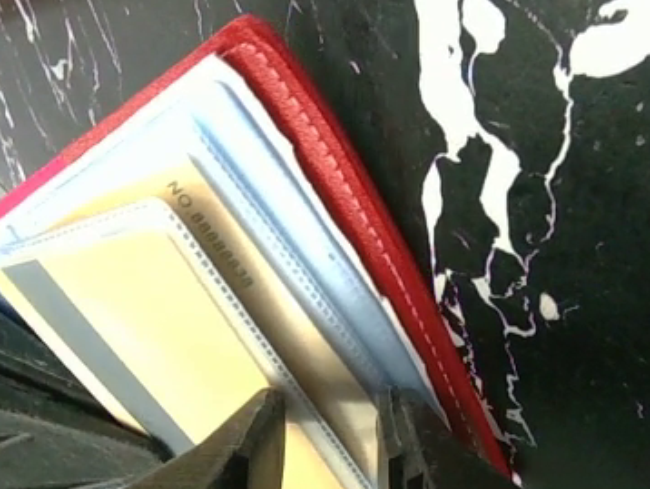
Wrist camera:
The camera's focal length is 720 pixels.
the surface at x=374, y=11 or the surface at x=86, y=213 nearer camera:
the surface at x=374, y=11
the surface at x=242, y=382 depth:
15.1 cm
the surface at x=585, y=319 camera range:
10.3 cm
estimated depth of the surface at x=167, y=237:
13.4 cm
